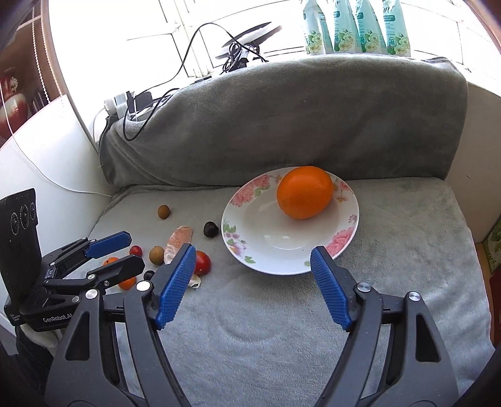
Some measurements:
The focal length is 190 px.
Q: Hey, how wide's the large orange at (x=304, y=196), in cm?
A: It measures about 7.3 centimetres.
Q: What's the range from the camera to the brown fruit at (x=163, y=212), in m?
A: It's roughly 0.346 metres from the lens.
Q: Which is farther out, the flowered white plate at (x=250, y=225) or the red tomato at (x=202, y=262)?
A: The flowered white plate lies farther out.
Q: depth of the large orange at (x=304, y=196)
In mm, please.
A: Its depth is about 221 millimetres.
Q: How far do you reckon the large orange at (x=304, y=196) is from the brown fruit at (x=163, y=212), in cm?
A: ~26.6 centimetres
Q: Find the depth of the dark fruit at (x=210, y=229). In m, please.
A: I'd estimate 0.277 metres.
